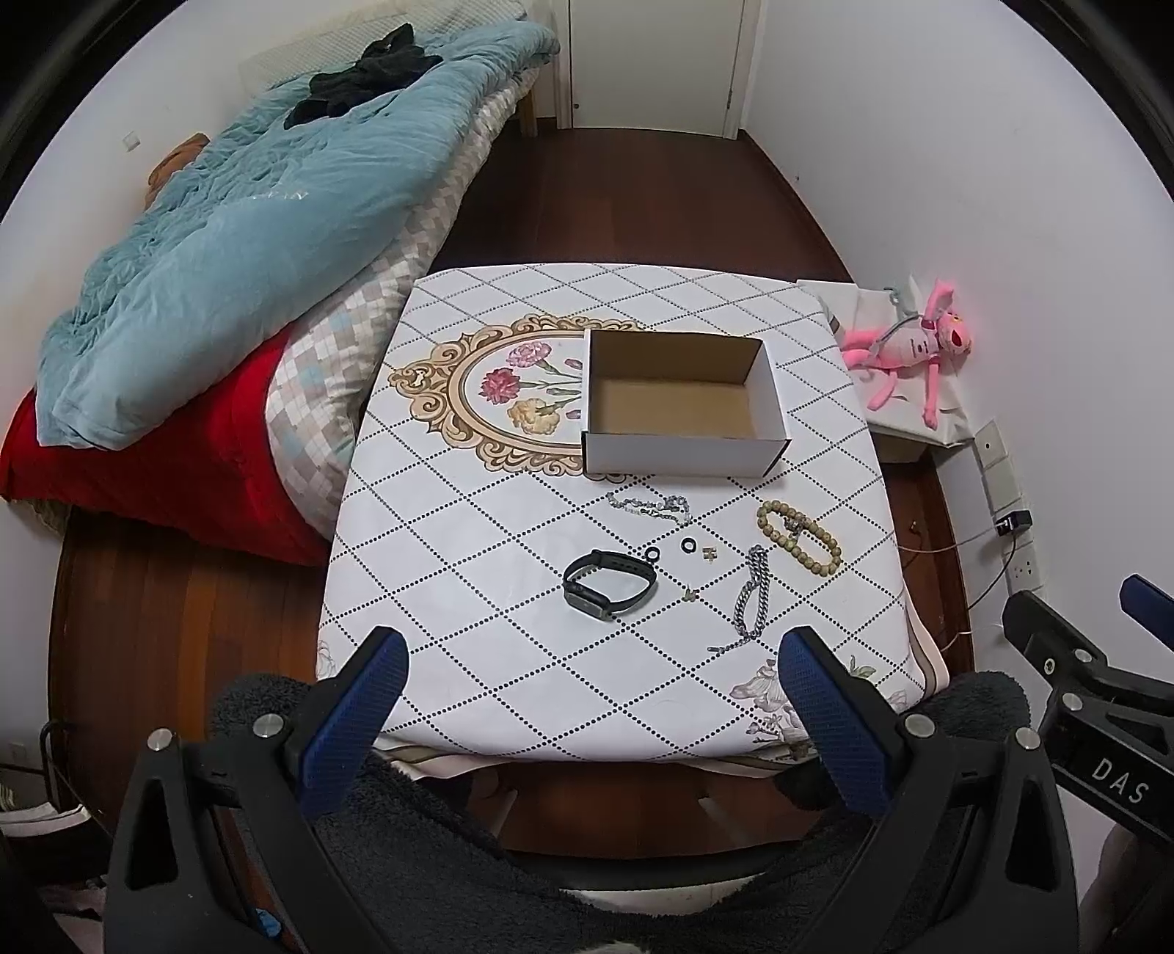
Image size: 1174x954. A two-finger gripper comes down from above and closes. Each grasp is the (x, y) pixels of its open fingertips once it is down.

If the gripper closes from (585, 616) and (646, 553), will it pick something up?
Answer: Yes

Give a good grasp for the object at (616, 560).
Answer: [[602, 535], [613, 635]]

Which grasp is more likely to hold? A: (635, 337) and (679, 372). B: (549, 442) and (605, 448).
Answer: A

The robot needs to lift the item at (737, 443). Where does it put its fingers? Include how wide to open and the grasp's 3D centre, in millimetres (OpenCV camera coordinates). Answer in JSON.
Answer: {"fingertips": [[676, 431], [676, 481]], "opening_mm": 50, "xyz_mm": [74, -37, 384]}

